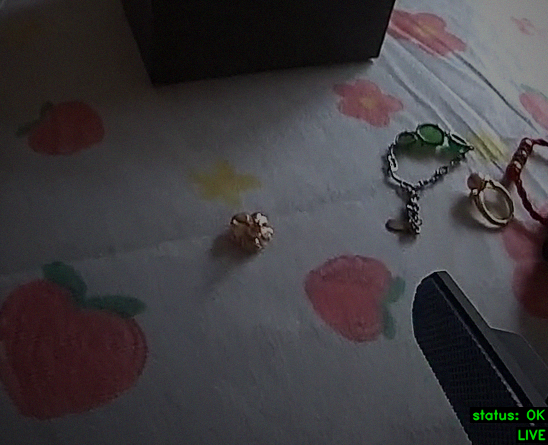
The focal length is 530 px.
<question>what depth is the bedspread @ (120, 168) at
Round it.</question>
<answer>0.20 metres</answer>
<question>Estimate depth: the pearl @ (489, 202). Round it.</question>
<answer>0.22 metres</answer>
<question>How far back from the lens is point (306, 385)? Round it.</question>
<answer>0.16 metres</answer>
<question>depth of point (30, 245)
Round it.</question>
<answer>0.17 metres</answer>
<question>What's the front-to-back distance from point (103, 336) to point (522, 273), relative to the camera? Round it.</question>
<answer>0.04 metres</answer>
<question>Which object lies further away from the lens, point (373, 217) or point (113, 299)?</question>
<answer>point (373, 217)</answer>
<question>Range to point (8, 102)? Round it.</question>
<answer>0.21 metres</answer>
